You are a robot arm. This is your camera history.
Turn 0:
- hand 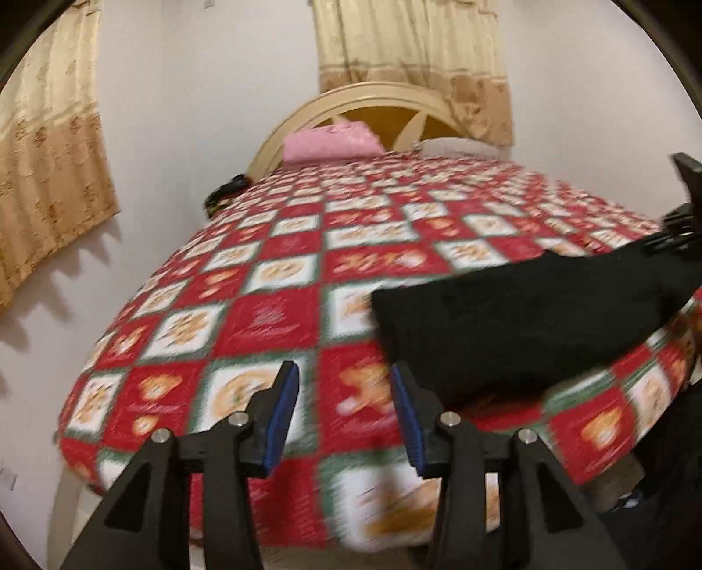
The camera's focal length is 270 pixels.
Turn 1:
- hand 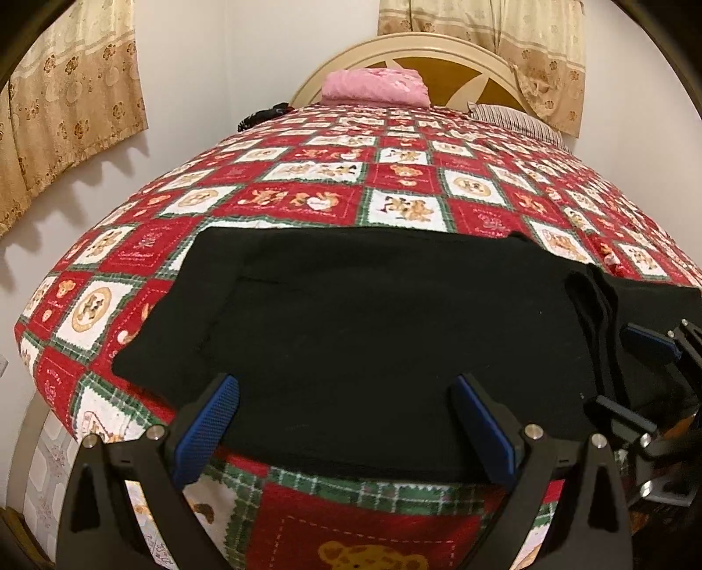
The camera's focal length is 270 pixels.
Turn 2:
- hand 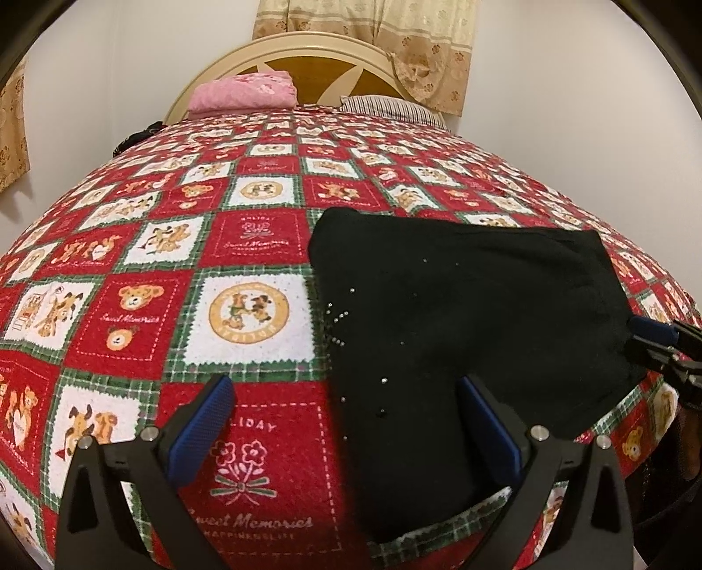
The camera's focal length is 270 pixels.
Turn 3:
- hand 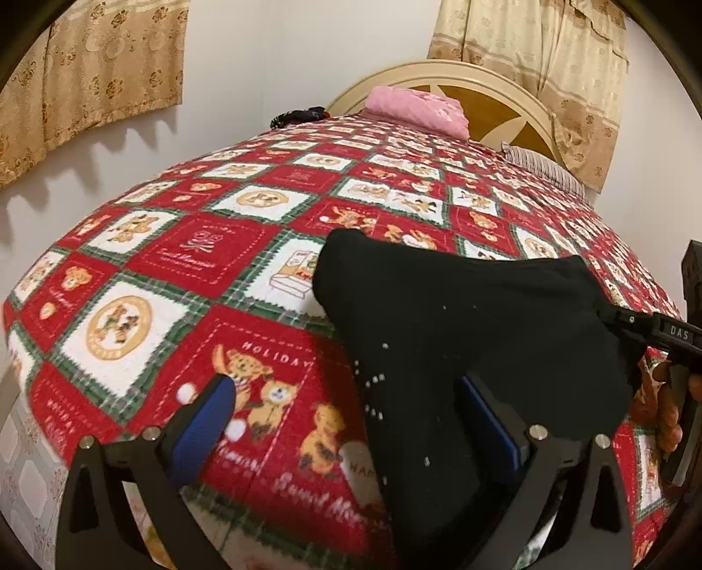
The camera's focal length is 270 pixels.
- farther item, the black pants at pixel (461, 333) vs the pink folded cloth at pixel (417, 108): The pink folded cloth.
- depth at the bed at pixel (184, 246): 18.6 cm.
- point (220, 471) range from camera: 8.7 cm.
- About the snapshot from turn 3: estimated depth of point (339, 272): 12.1 cm.
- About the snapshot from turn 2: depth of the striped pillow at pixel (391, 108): 121.1 cm.
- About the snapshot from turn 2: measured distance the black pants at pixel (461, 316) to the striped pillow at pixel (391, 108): 154.5 cm.
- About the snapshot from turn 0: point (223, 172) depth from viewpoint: 168.9 cm.
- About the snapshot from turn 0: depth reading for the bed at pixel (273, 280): 31.4 cm.
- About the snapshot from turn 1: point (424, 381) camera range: 11.2 cm.
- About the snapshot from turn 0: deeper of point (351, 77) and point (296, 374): Point (351, 77).
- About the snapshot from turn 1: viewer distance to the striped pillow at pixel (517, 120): 100.9 cm.
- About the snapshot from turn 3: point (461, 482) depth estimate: 6.9 cm.
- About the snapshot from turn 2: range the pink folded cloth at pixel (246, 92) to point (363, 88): 77.4 cm.
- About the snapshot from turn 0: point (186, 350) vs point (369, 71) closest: Point (186, 350).
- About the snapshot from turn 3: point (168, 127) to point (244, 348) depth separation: 76.9 cm.
